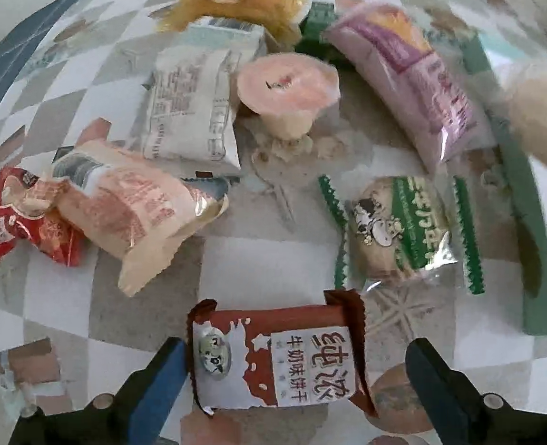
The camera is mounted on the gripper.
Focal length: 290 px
camera-to-spot at pixel (97, 277) distance:
141mm
the spot at pixel (151, 290) depth (from camera):
138mm
the spot at pixel (268, 115) or the spot at pixel (191, 175) farther away:
the spot at pixel (191, 175)
the spot at pixel (286, 141) depth from viewpoint:
159mm
